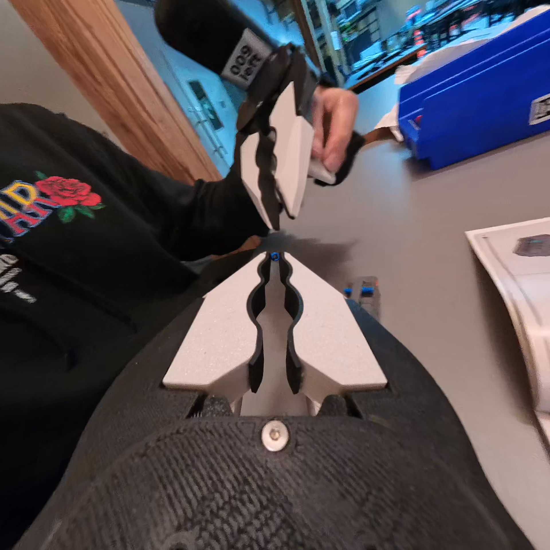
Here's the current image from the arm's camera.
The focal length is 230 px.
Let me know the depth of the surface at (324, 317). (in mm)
85
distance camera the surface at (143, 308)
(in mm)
306
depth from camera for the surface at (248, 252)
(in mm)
516
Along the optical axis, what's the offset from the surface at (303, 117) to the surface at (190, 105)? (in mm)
3646
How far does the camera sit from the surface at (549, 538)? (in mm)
94
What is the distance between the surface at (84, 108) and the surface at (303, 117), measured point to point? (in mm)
3516
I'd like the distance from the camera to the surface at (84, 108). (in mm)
2461
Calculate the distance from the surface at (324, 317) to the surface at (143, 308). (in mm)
295
